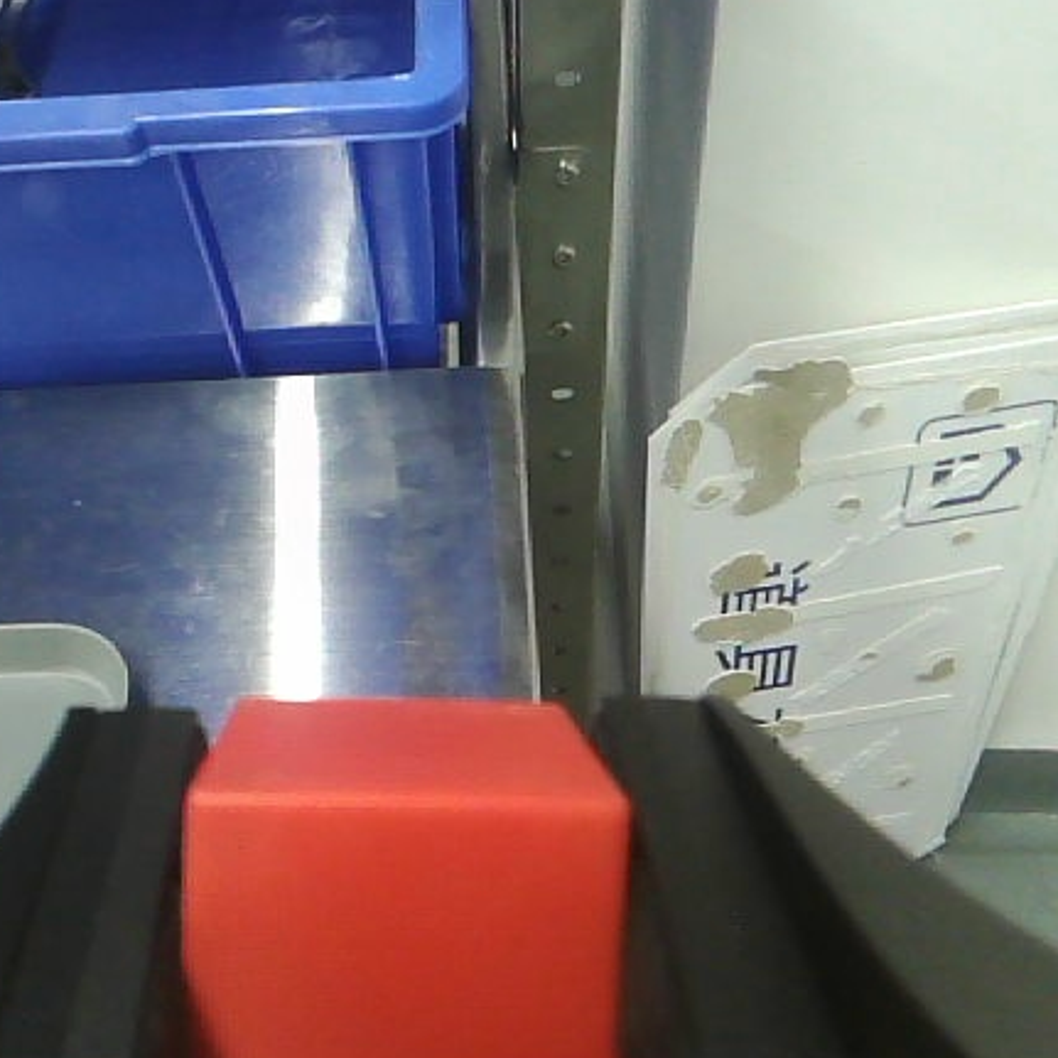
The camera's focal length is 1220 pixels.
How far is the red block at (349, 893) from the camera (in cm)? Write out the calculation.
Real size ≈ 3.3 cm
Edges: (182, 893), (629, 893)
Size in the image = 629 − 182 = 447 px
Depth = focal length × real size / size in the image = 1220 × 3.3 / 447 = 9.0 cm
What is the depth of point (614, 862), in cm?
9.2
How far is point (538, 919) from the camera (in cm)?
9.1
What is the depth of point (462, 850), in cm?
8.9
